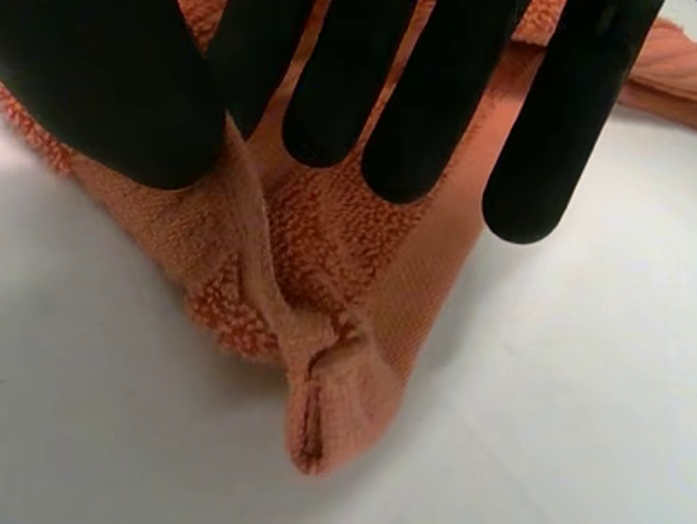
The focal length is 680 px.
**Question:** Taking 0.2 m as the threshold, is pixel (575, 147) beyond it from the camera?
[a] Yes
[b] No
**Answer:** [b]

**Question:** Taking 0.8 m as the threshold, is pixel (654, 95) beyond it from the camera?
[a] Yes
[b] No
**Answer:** [b]

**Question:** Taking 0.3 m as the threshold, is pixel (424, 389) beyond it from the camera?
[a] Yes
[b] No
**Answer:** [b]

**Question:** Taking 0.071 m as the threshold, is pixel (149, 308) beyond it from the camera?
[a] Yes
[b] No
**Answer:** [a]

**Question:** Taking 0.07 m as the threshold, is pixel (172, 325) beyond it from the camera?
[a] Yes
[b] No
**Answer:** [a]

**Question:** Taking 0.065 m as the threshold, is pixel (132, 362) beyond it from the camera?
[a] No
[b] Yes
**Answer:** [b]

